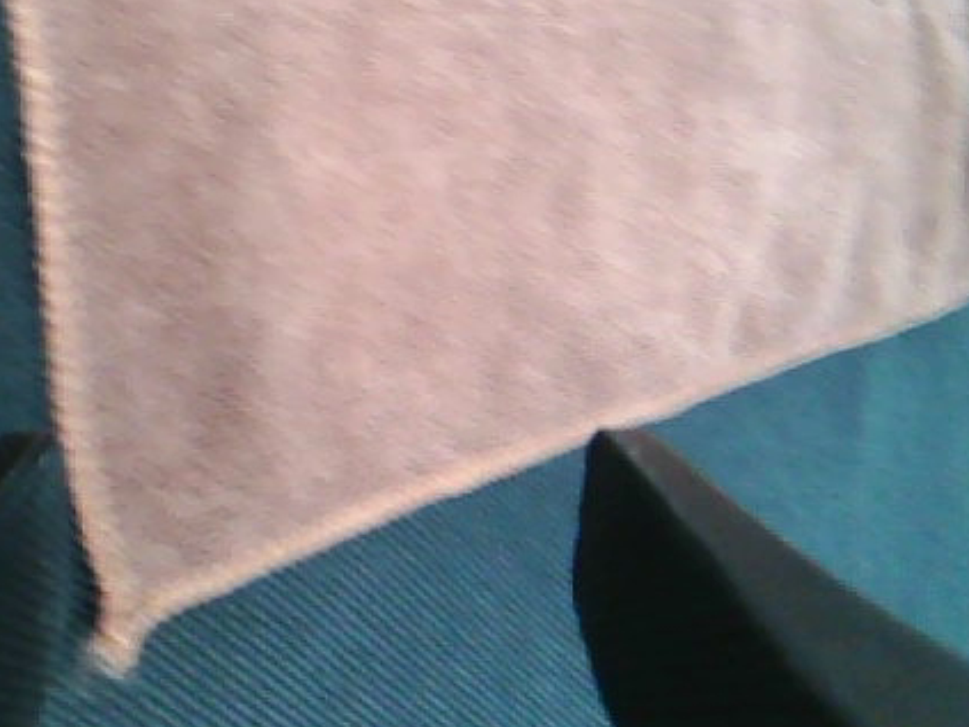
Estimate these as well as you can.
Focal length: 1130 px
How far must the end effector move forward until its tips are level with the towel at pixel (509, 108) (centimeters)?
11
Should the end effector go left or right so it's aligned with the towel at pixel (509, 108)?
right
